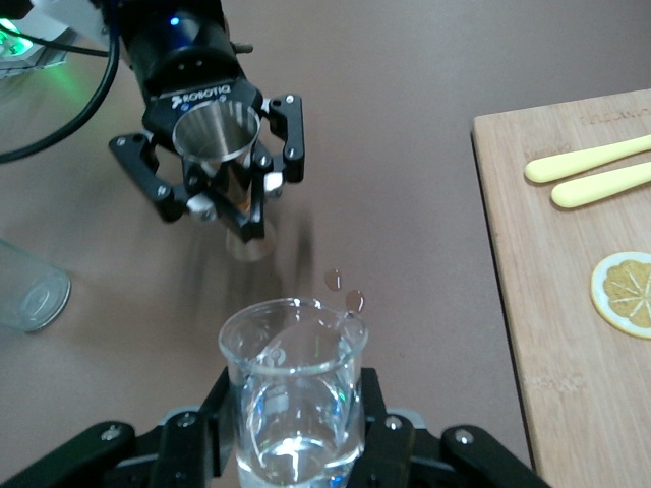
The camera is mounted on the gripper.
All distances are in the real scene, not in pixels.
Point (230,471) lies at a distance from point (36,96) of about 0.655m.
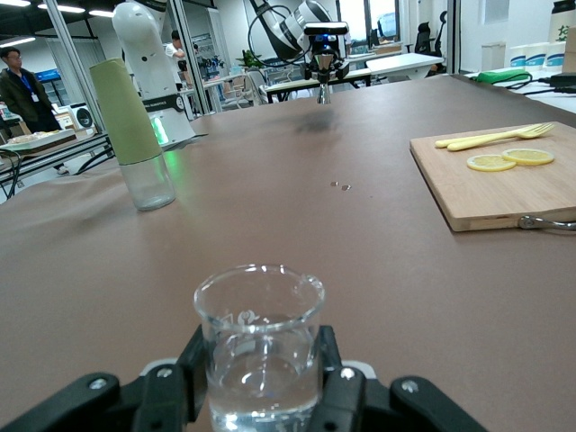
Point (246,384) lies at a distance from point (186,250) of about 0.320m.
